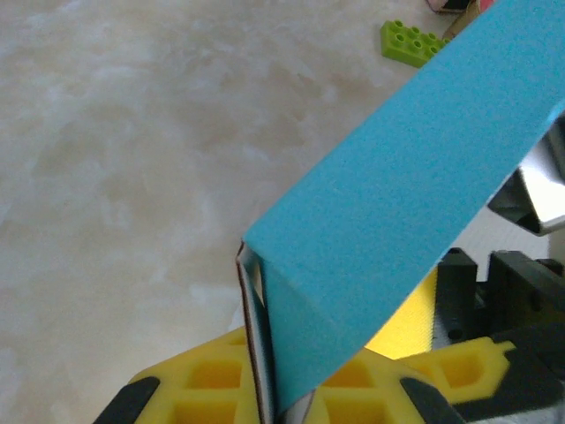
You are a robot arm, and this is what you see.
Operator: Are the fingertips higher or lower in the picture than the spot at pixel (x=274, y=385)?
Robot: Higher
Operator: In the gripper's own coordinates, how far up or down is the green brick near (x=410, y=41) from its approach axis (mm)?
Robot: up by 76
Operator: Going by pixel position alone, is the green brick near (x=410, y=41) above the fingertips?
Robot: Yep
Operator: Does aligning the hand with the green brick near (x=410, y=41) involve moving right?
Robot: Yep
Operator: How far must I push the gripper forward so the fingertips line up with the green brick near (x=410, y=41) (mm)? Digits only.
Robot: 249
